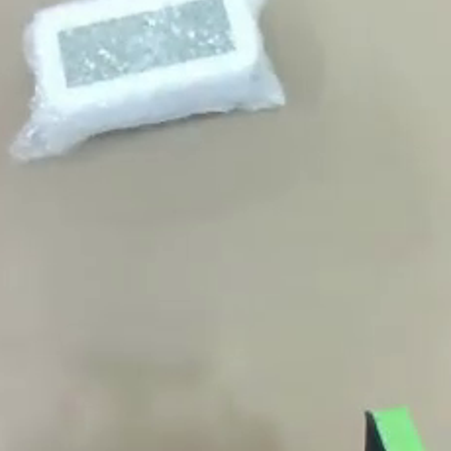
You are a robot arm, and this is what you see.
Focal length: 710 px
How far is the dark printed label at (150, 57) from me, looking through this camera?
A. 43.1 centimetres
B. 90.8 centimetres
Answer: A
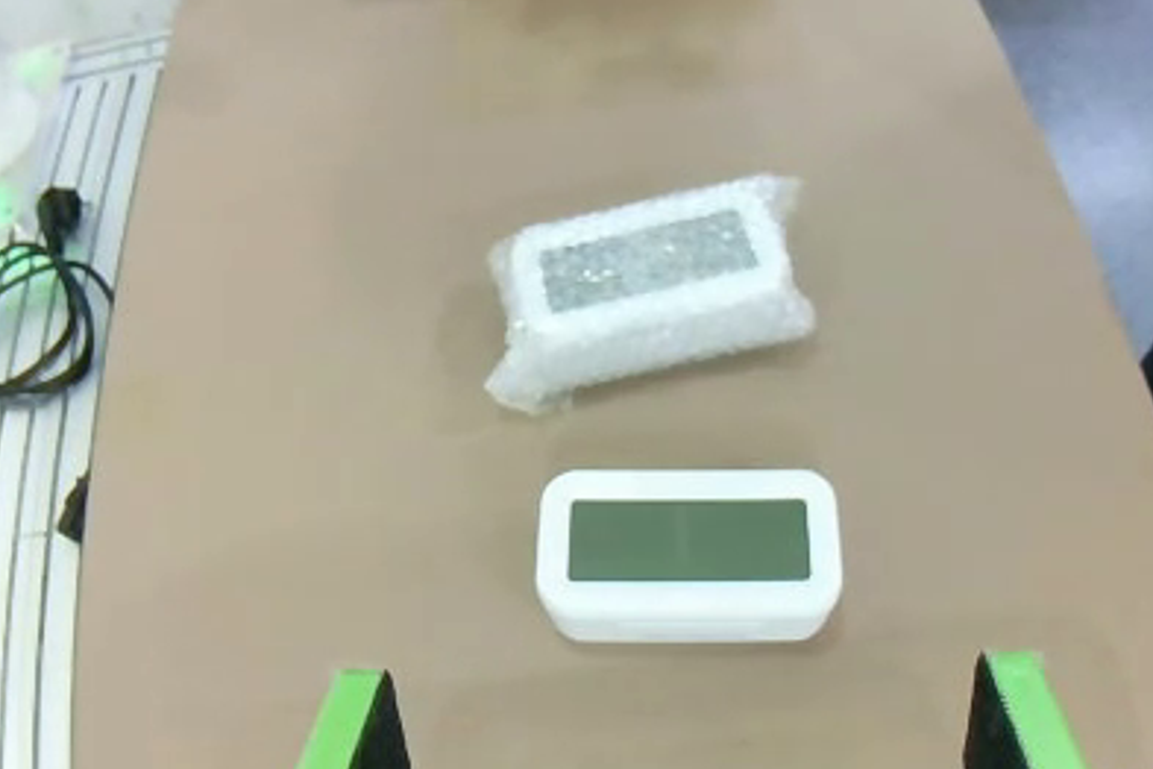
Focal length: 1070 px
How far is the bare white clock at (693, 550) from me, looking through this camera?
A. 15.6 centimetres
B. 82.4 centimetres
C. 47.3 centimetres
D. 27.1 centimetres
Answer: C
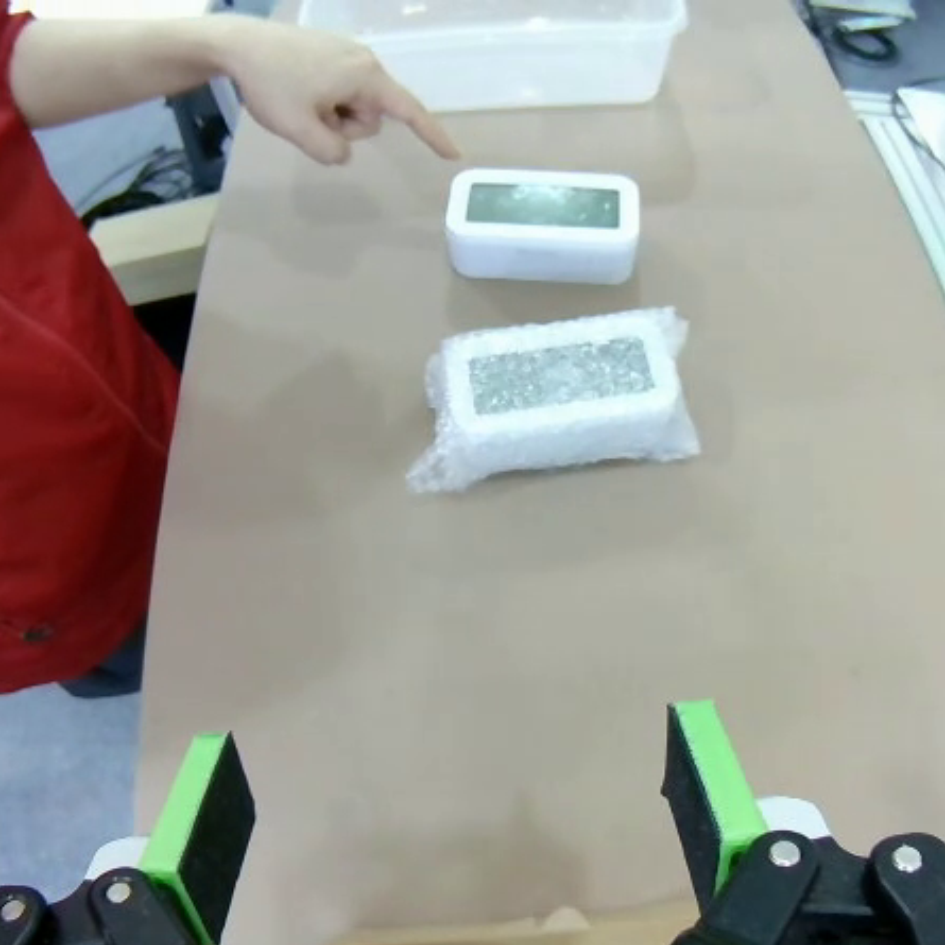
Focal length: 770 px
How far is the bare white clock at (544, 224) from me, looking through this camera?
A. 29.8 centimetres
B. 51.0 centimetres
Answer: B
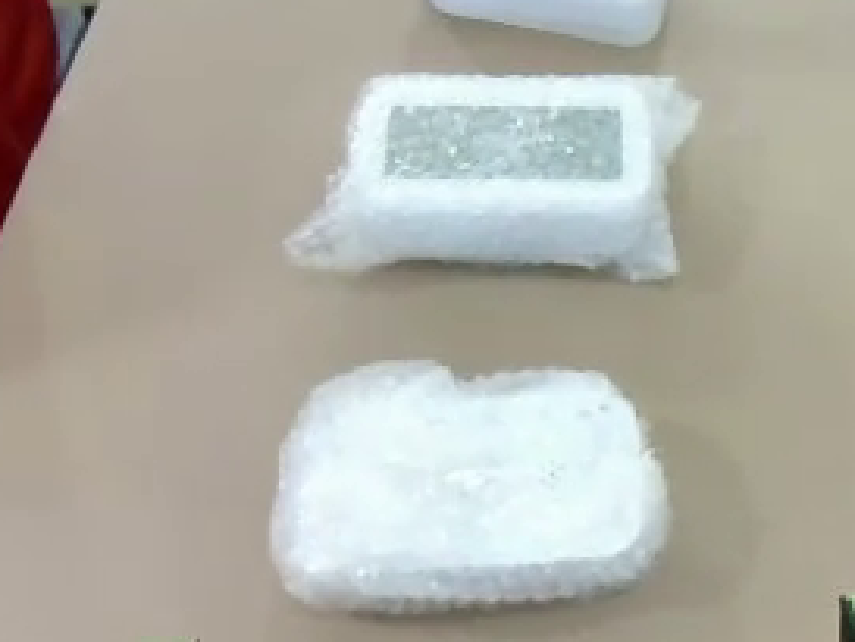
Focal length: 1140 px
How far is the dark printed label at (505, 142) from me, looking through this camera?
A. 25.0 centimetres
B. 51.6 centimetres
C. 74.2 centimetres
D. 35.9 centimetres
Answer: B
